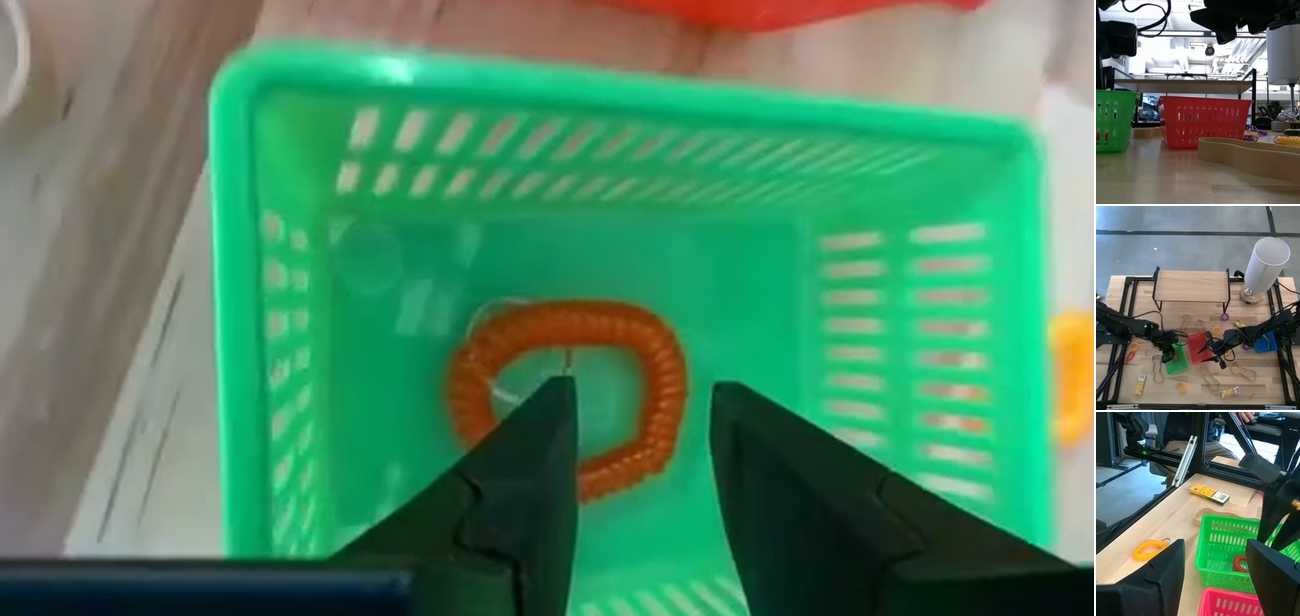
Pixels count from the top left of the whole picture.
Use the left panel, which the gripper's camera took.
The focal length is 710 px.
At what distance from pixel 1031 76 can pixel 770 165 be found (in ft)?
0.486

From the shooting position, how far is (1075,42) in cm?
23.3

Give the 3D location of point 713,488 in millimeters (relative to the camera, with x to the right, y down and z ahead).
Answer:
(42, 45, 178)

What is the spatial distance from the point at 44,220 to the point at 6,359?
0.025m

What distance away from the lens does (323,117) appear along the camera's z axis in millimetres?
100

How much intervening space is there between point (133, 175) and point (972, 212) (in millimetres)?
168

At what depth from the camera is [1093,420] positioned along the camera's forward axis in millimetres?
235

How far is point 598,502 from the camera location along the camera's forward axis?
16.5cm

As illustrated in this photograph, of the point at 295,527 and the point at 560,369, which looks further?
the point at 560,369

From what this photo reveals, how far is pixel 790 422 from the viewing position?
0.284ft

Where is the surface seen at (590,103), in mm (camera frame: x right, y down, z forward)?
(7, -30, 106)

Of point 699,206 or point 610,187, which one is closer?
point 610,187

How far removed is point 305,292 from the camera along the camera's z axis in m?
0.135

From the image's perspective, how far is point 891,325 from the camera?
166mm

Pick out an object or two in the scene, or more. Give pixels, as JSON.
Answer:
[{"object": "orange coiled ring", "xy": [594, 321]}]

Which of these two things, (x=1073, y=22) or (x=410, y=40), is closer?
(x=410, y=40)

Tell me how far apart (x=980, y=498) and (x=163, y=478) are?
0.544 feet

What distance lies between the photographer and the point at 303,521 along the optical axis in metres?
0.123
